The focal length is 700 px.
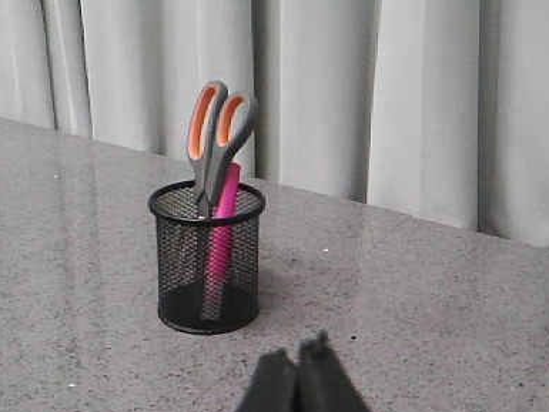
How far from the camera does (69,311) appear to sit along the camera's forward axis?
0.562 m

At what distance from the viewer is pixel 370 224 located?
2.431 ft

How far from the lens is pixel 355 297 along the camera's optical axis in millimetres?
595

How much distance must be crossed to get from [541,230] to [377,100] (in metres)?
0.228

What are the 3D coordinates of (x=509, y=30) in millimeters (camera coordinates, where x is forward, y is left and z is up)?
(705, -239, 178)

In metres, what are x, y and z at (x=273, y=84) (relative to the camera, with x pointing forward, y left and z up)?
(0.846, 0.002, 0.147)

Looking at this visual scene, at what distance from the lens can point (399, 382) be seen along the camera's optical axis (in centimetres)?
48.3

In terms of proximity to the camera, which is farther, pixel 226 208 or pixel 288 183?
pixel 288 183

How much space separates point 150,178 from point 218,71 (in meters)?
0.153

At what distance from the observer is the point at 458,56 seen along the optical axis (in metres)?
0.702

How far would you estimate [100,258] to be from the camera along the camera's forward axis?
65.1 cm

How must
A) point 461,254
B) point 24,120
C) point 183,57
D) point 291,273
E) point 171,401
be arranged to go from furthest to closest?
point 24,120
point 183,57
point 461,254
point 291,273
point 171,401

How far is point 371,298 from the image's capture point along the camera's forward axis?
0.593 m

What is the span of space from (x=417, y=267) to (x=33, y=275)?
1.133 ft

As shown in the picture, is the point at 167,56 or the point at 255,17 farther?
the point at 167,56

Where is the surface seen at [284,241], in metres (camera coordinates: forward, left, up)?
(0.694, -0.010, -0.036)

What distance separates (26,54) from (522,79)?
26.95 inches

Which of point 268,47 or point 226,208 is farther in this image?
point 268,47

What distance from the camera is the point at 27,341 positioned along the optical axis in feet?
1.710

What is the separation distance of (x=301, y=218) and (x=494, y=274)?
8.30 inches

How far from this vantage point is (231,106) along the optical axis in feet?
1.798

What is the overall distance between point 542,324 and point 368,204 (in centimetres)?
27.7

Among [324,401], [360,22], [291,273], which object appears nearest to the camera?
[324,401]
